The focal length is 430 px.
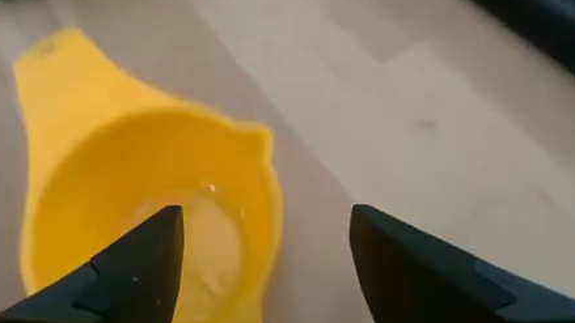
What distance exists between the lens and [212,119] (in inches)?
4.89

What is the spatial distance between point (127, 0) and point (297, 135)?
0.115m

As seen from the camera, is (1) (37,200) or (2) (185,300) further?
(2) (185,300)

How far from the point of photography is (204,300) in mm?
135

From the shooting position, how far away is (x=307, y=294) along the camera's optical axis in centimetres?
13.9

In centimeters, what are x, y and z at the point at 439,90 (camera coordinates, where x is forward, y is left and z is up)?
(17.3, -5.8, 2.8)

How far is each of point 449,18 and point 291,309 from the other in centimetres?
13.8

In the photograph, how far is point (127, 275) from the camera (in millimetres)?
64

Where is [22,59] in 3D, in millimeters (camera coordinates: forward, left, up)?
(150, 102, 39)

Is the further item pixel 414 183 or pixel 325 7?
pixel 325 7

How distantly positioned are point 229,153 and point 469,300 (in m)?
0.082

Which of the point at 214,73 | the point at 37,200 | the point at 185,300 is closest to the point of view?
the point at 37,200

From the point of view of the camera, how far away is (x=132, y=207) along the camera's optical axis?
0.468 feet

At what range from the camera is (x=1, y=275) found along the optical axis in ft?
0.466

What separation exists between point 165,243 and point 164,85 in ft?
0.374

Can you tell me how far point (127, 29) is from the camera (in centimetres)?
19.4

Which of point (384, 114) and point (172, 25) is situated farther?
point (172, 25)

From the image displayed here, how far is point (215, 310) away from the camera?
0.134 m

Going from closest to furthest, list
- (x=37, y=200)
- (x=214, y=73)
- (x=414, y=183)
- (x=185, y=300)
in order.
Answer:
(x=37, y=200) < (x=185, y=300) < (x=414, y=183) < (x=214, y=73)

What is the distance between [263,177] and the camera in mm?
117

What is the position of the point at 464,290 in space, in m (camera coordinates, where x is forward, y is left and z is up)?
(0.067, -0.026, -0.019)

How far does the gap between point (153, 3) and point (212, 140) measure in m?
0.109

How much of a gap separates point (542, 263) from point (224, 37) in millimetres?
147
